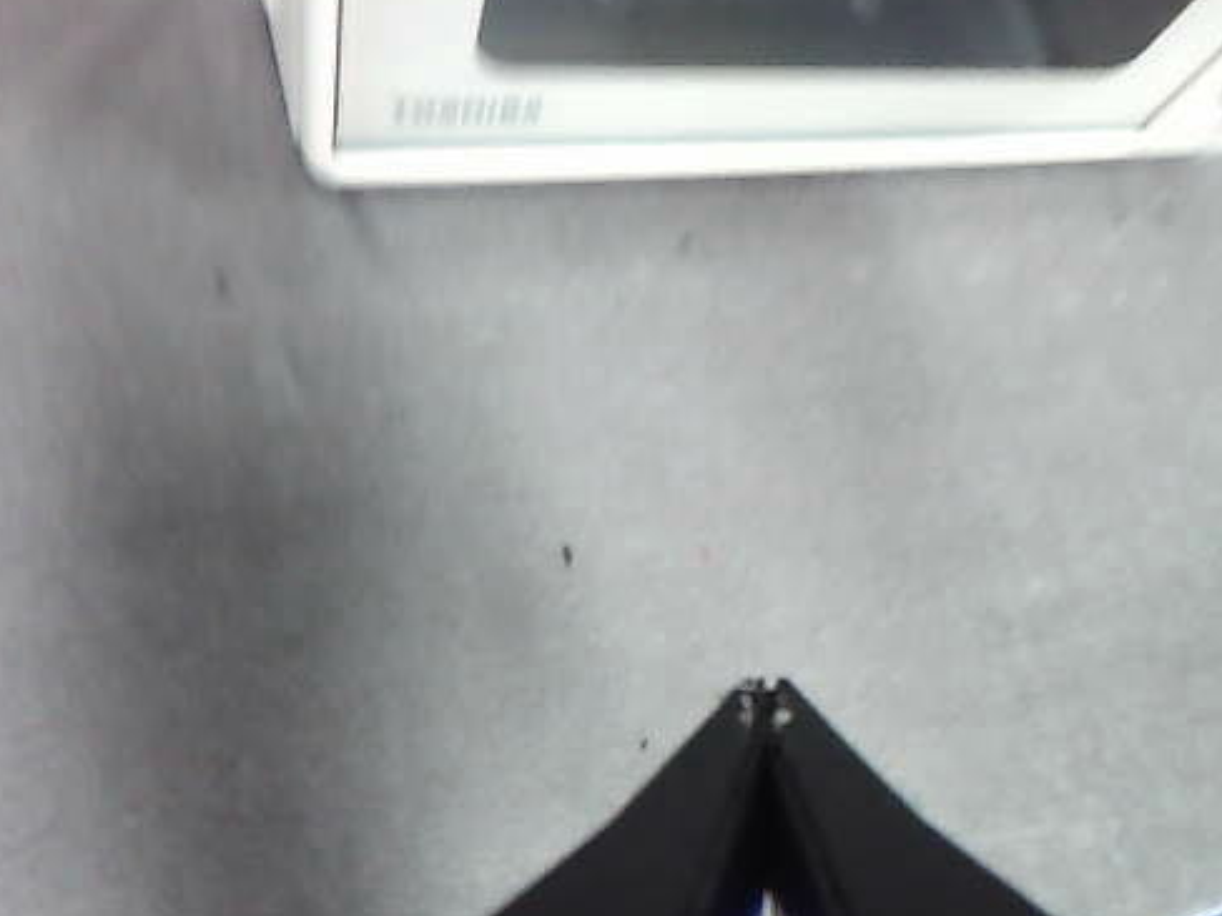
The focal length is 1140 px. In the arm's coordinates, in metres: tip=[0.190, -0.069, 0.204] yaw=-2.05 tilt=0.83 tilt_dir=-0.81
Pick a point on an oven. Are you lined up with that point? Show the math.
Oven: pixel (796, 109)
Going straight down, the gripper lands at: (514, 895)
Error right in the picture ≈ 0.060 m
Error up in the picture ≈ 0.227 m
Picture right, in the arm's axes = (cos(yaw), sin(yaw)) = (cos(-2.05), sin(-2.05)) = (-0.461, -0.887)
Picture up, in the arm's axes = (-sin(yaw), cos(yaw)) = (0.887, -0.461)
Move = error right × picture right + error up × picture up = 0.060 × (-0.461, -0.887) + 0.227 × (0.887, -0.461) = (0.174, -0.158) m
Target = tip + move = (0.190, -0.069) + (0.174, -0.158) = (0.364, -0.227) m
Distance to move = √(0.174² + (-0.158)²) = 0.235 m
Lined up (within 0.02 m)? 0.235 ≥ 0.02, so no
